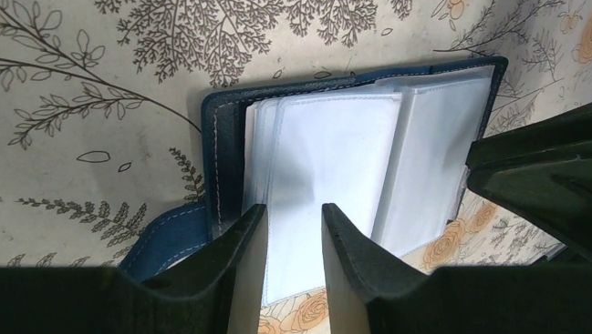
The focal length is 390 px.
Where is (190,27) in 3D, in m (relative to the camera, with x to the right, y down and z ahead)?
(-0.031, -0.040, 0.112)

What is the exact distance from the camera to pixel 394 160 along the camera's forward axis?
176 millimetres

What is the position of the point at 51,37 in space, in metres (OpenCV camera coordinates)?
(-0.060, -0.032, 0.096)

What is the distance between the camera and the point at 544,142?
18.6cm

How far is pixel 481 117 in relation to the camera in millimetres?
204

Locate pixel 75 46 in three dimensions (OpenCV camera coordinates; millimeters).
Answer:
(-56, -31, 99)

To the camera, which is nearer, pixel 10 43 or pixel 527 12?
pixel 10 43

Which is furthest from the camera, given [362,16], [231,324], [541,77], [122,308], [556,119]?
[541,77]

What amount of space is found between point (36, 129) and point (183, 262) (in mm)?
56

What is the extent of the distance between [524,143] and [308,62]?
12.0 cm

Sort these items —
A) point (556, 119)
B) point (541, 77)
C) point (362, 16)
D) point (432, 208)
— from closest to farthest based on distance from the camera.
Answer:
1. point (362, 16)
2. point (556, 119)
3. point (432, 208)
4. point (541, 77)

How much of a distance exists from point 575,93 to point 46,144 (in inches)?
12.43

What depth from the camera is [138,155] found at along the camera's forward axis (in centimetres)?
12.1

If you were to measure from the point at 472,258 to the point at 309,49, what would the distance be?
23.9 centimetres

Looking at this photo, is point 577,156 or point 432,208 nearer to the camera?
point 577,156

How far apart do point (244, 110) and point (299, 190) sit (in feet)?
0.136

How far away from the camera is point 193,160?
133mm

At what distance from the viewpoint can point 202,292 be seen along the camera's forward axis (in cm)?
6.0

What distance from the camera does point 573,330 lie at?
31 mm

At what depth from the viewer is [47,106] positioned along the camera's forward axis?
102mm

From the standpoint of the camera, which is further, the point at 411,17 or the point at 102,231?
the point at 411,17

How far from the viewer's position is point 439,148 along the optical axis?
19.1cm

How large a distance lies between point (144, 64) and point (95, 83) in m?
0.014
